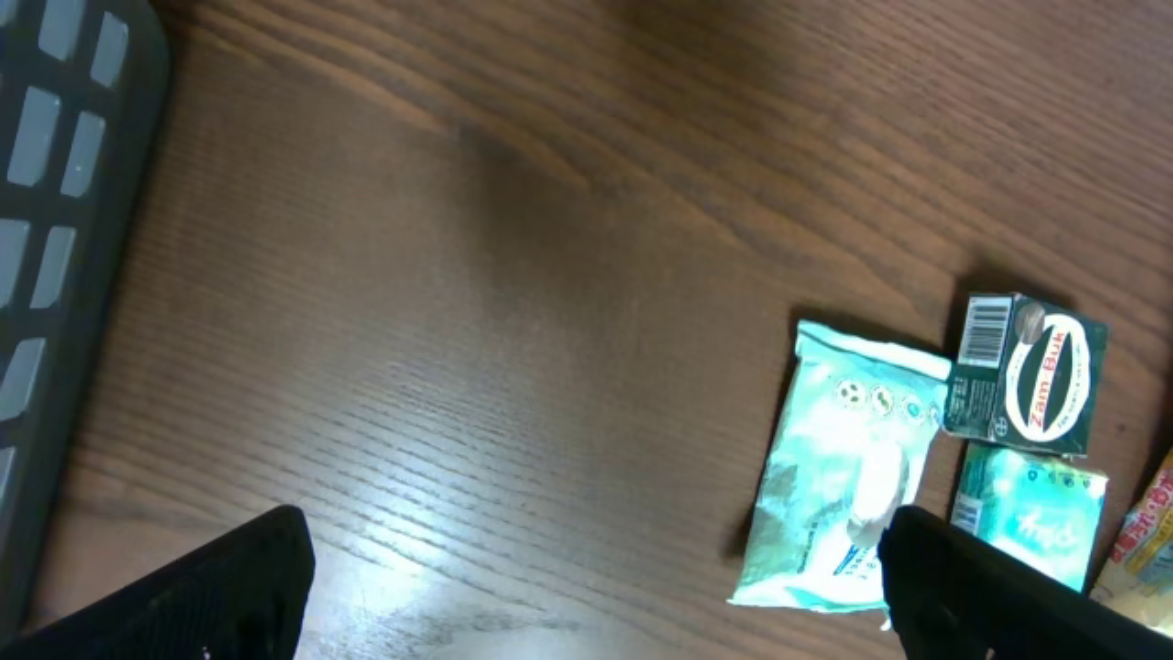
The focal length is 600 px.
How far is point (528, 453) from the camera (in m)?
0.26
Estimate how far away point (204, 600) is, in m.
0.07
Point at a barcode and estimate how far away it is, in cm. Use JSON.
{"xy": [986, 318], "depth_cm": 26.0}
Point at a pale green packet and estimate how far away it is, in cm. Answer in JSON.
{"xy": [866, 400], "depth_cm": 24.5}
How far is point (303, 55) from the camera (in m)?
0.24
